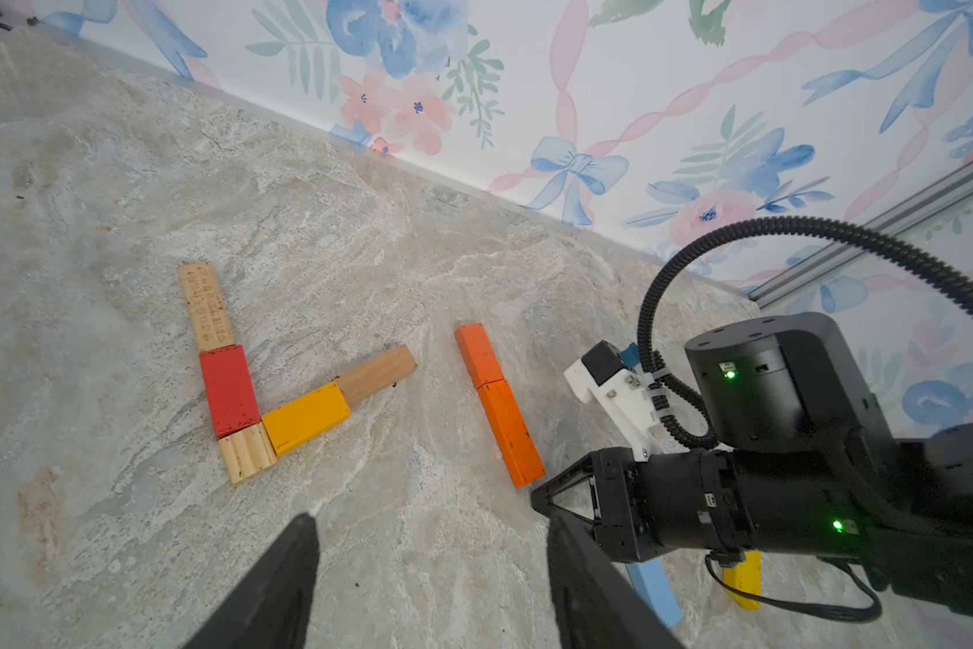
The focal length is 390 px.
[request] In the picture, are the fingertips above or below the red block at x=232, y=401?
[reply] below
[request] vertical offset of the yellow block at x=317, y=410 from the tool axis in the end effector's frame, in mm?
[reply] down 113 mm
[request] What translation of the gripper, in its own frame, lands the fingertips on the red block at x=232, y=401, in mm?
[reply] left 146 mm, down 94 mm, forward 159 mm
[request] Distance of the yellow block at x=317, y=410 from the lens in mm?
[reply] 299 mm
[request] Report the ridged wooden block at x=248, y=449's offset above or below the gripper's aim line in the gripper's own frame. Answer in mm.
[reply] down 116 mm
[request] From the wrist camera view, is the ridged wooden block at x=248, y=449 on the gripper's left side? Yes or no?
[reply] yes
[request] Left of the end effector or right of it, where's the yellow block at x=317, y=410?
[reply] left
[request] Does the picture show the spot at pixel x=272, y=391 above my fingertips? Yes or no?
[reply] yes
